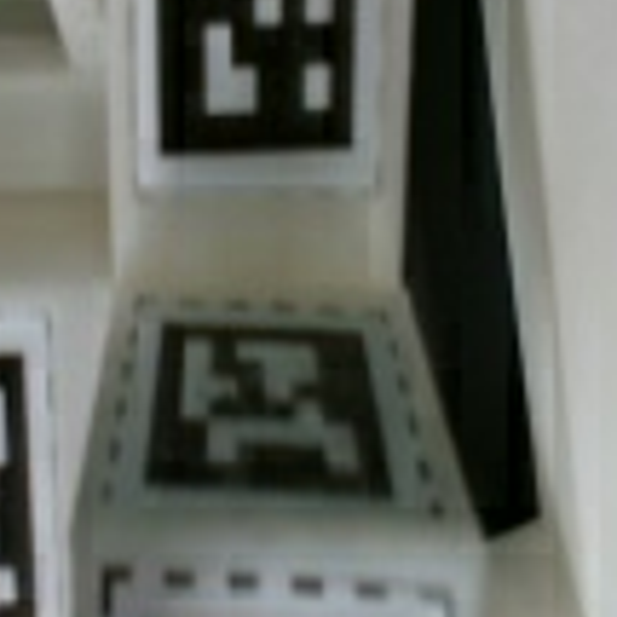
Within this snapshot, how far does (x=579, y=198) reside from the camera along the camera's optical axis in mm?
170

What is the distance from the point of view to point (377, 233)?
9.6 cm

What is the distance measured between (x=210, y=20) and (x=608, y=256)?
10.6 cm

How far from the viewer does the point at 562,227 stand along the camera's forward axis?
6.74 inches

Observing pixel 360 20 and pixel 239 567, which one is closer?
pixel 239 567

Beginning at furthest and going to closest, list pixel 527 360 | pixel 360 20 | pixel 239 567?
1. pixel 527 360
2. pixel 360 20
3. pixel 239 567

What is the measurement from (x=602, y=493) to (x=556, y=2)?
5.6cm

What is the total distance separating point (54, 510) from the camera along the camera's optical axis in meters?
0.10

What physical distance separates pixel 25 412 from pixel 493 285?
131mm

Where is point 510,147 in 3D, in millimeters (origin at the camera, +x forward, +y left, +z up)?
(189, -40, 18)

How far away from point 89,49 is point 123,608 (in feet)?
0.15

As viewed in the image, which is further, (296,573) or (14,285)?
(14,285)

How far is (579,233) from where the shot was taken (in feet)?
0.56

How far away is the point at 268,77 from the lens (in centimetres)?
9.1

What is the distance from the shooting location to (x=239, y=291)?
95 mm

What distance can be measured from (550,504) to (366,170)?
0.415 ft

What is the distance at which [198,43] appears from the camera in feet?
0.29

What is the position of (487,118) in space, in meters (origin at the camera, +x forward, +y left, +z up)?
(0.198, -0.037, 0.023)

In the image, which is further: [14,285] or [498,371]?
[498,371]

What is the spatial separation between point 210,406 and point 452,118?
133mm

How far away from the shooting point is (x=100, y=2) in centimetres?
9.6

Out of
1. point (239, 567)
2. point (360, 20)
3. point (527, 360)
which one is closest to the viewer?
point (239, 567)

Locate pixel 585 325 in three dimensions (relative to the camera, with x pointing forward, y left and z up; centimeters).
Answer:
(17.6, -5.0, -0.2)
